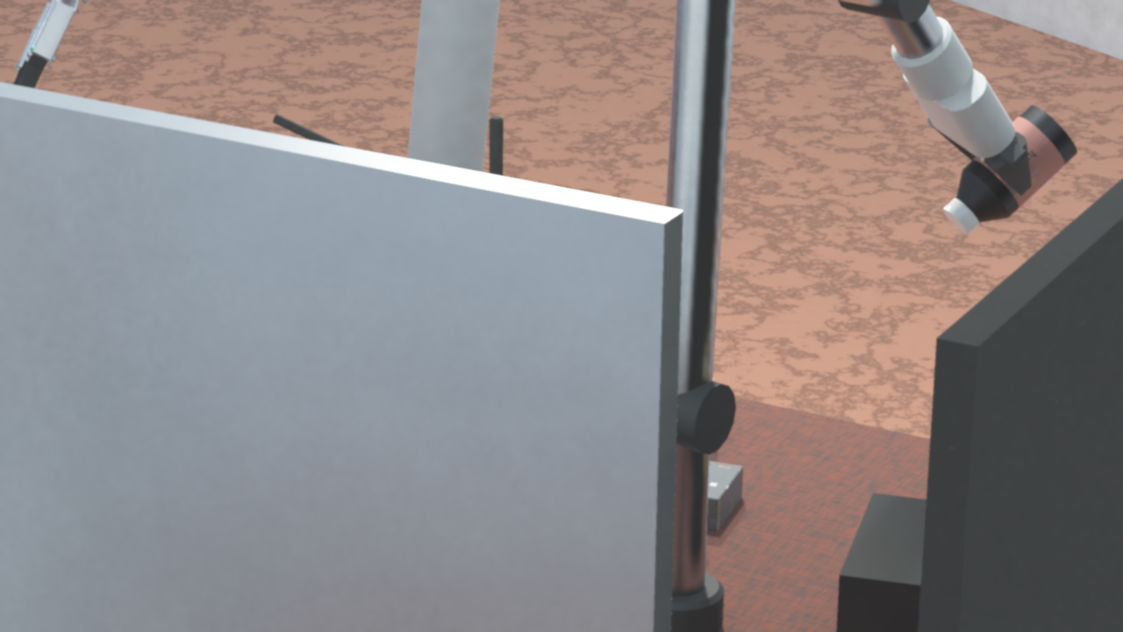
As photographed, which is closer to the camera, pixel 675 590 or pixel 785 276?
pixel 675 590

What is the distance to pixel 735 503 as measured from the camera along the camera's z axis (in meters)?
2.506

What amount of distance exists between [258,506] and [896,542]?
0.757m

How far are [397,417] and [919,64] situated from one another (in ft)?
3.299

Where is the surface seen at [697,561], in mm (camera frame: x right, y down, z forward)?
(102, 183, 2269)

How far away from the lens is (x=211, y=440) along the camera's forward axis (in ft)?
5.233

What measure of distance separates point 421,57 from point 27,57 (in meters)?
0.324

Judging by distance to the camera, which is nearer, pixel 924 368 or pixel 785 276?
pixel 924 368

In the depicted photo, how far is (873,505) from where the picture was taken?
2.291 meters

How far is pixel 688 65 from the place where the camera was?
213.7cm

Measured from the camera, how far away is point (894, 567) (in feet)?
7.193

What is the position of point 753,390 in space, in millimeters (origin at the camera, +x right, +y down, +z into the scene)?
(292, 113, 4638)

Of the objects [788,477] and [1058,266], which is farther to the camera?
[788,477]

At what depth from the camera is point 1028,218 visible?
5388 mm

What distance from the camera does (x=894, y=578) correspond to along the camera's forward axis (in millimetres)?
2177

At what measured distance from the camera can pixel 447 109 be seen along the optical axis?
8.246 ft

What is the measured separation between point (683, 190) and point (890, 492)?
0.477m
